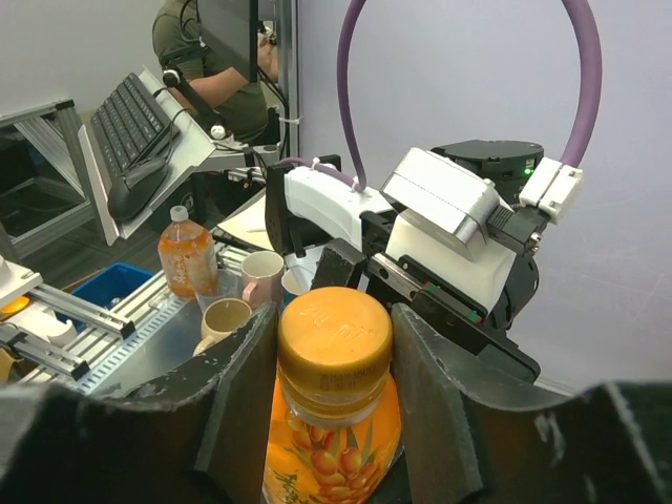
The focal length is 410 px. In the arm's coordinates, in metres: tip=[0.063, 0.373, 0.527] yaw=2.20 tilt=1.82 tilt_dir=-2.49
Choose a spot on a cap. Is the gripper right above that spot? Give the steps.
Cap: at (334, 333)
Going straight down, the gripper lands at: (335, 309)
Error right in the image ≈ 0.000 m
Error up in the image ≈ -0.021 m
Image right, in the arm's axes = (cos(yaw), sin(yaw)) = (cos(2.20), sin(2.20)) = (-0.589, 0.808)
Image up, in the arm's axes = (-sin(yaw), cos(yaw)) = (-0.808, -0.589)
Move = error right × image right + error up × image up = 0.000 × (-0.589, 0.808) + (-0.021) × (-0.808, -0.589) = (0.017, 0.012) m
Target = tip + move = (0.063, 0.373) + (0.017, 0.012) = (0.080, 0.385) m
Distance to move = √(0.017² + 0.012²) = 0.021 m
Lined up (within 0.02 m)? 0.021 ≥ 0.02, so no
